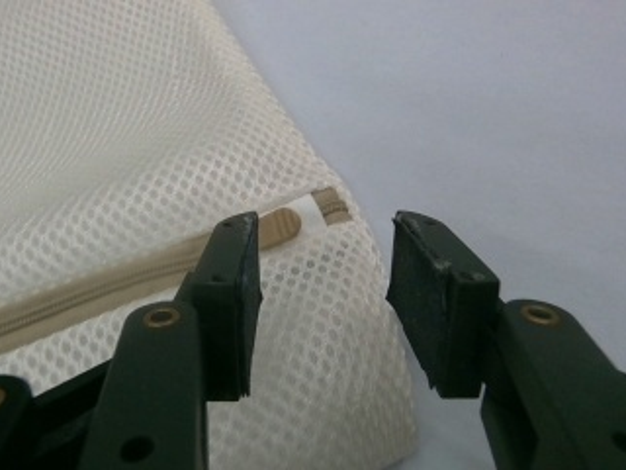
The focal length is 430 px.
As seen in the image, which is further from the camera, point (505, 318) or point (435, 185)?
point (435, 185)

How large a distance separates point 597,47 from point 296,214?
0.464 feet

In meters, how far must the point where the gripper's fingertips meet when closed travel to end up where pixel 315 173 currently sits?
0.049

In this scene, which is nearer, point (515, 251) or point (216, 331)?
point (216, 331)

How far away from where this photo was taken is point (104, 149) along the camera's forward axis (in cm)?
17.3

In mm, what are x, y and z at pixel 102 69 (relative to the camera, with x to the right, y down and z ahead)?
(-95, -75, 189)

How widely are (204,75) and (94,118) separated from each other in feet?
0.168

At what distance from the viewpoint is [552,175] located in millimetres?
150

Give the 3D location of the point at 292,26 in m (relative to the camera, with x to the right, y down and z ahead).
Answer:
(-0.010, -0.099, 0.202)

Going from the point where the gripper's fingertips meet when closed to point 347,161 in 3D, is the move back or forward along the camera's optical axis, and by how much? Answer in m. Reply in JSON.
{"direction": "forward", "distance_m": 0.050}

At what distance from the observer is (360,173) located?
0.523 ft

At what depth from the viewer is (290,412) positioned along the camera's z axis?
10.3 centimetres

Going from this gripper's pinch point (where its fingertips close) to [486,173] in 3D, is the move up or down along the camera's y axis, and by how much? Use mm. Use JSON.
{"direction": "up", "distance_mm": 28}

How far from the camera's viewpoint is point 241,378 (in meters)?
0.076

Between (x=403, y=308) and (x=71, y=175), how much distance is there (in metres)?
0.143

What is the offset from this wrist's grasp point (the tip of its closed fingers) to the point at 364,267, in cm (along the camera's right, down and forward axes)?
(0.9, 0.3, 0.9)

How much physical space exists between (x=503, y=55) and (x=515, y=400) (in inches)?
6.16

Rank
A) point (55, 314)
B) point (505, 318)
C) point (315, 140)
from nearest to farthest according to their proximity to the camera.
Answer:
1. point (505, 318)
2. point (55, 314)
3. point (315, 140)

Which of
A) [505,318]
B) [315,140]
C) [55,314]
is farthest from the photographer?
[315,140]

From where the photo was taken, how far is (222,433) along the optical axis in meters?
0.100

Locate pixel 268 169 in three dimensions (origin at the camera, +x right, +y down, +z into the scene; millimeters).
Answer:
(-16, -23, 152)

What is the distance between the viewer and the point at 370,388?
104mm

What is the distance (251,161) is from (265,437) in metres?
0.093

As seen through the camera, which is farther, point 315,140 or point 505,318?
point 315,140

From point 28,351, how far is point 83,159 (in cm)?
8.5

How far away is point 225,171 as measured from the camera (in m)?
0.150

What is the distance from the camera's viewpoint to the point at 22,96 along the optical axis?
18.8 centimetres
